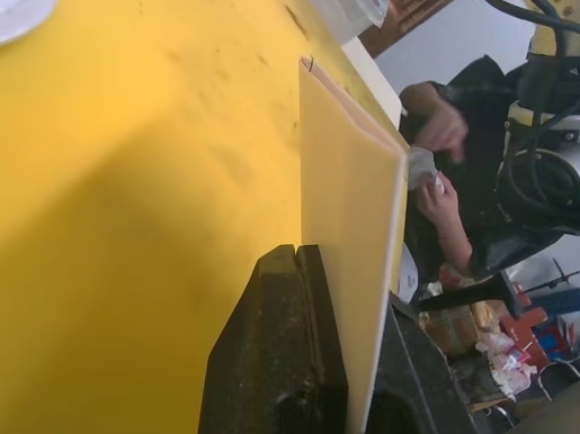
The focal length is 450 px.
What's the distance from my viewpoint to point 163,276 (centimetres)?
about 11.8 cm
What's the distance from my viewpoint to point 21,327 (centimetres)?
about 8.4 cm
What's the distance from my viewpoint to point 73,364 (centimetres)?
about 8.8 cm
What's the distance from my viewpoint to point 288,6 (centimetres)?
about 35.9 cm
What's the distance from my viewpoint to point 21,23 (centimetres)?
about 11.0 cm
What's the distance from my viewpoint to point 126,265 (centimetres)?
about 11.0 cm
